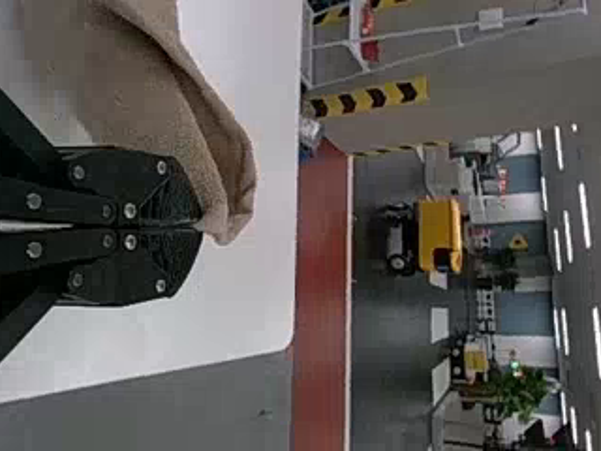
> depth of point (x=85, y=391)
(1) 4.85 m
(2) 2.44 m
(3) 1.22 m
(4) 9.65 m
3
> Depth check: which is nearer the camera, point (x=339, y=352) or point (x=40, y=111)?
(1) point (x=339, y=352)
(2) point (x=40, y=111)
2
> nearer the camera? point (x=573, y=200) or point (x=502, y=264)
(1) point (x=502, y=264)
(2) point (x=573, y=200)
2
